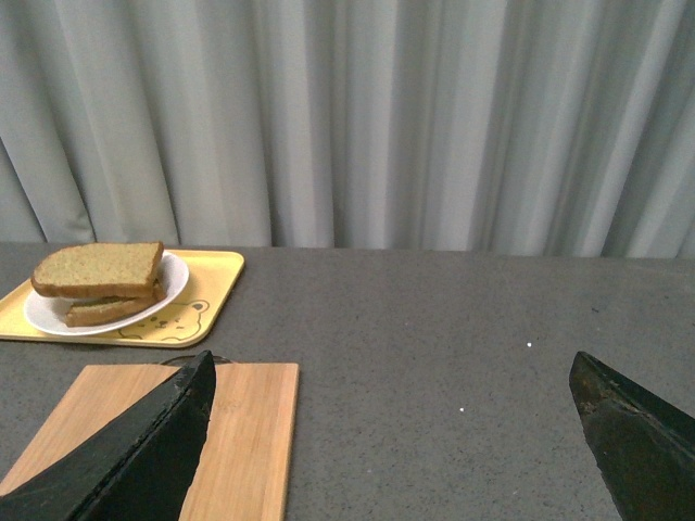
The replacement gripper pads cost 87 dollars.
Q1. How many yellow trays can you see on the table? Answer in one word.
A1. One

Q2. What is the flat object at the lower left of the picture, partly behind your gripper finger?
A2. It is a wooden board.

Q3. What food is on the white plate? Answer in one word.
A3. Bread

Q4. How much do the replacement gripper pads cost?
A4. 87 dollars

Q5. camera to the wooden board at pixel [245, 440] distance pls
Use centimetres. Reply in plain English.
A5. Close to 39.7 cm.

